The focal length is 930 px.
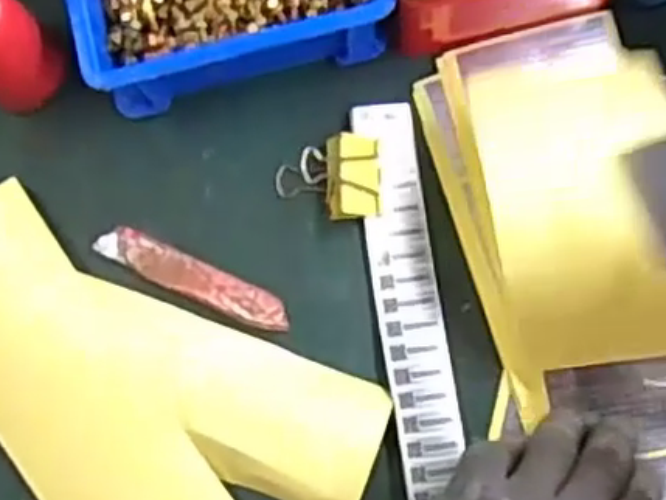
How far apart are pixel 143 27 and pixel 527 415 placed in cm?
26.5

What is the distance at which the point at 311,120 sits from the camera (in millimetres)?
489

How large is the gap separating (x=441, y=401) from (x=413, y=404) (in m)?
0.014

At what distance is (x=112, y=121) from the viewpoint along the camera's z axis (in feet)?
1.628

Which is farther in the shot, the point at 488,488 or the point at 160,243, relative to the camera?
the point at 160,243

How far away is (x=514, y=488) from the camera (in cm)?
40.5

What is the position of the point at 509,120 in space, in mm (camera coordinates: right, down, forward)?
(78, -57, 432)

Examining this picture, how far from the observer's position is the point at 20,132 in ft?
1.650

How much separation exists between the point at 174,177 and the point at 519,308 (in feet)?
0.613

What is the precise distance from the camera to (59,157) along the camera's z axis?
1.626ft

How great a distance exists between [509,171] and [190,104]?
0.177 m

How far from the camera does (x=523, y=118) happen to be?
431 millimetres

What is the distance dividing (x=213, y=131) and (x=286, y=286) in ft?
0.303

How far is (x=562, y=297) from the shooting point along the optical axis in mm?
419

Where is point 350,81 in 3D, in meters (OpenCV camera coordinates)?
(0.008, -0.086, 0.492)

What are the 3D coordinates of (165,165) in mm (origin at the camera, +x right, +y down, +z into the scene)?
(-89, -44, 487)

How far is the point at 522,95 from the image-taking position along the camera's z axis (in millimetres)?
446

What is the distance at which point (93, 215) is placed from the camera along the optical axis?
48.0 cm

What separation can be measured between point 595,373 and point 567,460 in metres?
0.063
